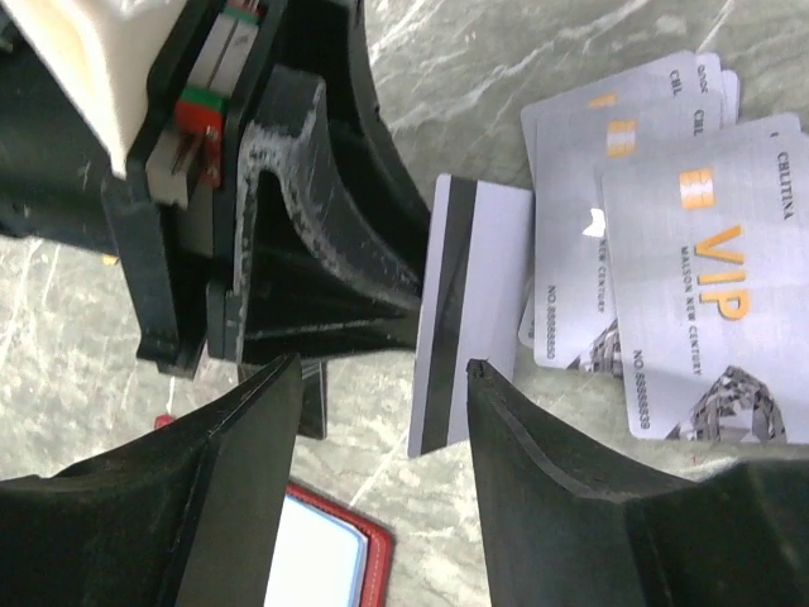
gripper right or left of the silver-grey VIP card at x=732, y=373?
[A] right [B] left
[B]
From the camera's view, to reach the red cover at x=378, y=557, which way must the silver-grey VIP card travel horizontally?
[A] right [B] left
[B]
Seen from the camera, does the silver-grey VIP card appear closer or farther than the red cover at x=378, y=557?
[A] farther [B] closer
[B]
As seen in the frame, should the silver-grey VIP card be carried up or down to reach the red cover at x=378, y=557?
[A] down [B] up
[A]
